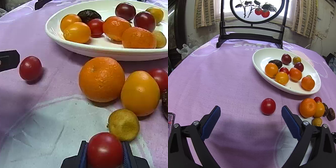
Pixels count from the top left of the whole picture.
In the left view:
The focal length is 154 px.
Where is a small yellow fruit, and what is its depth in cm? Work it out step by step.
Location: (124, 125)
Endpoints: (110, 114), (137, 135)
Apparent span = √((137 - 110)² + (135 - 114)²) = 34 px
Actual span ≈ 2.8 cm
Distance = focal length · actual span / apparent span = 154 · 2.8 / 34 = 12.7 cm
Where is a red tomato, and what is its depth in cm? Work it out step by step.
Location: (104, 151)
Endpoints: (87, 152), (123, 152)
Apparent span = 123 - 87 = 36 px
Actual span ≈ 2.7 cm
Distance = focal length · actual span / apparent span = 154 · 2.7 / 36 = 11.6 cm
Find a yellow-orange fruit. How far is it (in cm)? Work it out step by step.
Location: (140, 93)
Endpoints: (124, 82), (157, 105)
Apparent span = √((157 - 124)² + (105 - 82)²) = 40 px
Actual span ≈ 3.6 cm
Distance = focal length · actual span / apparent span = 154 · 3.6 / 40 = 13.9 cm
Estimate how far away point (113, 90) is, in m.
0.139
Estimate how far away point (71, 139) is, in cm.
13.5
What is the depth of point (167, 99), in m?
0.137
